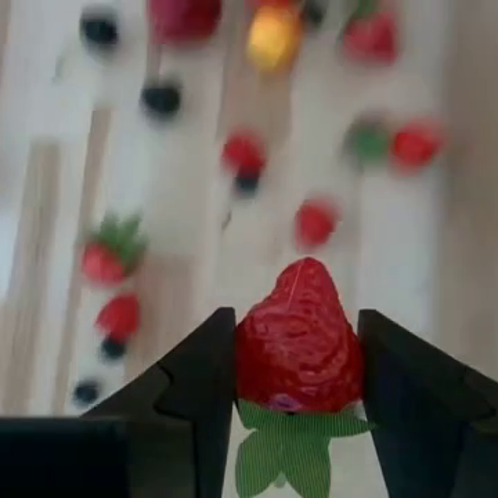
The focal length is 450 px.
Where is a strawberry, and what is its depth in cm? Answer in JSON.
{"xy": [299, 353], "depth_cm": 9.3}
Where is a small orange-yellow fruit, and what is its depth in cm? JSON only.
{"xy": [274, 33], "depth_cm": 26.2}
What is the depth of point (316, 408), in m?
0.092
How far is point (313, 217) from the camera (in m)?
0.255
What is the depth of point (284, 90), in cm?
28.2
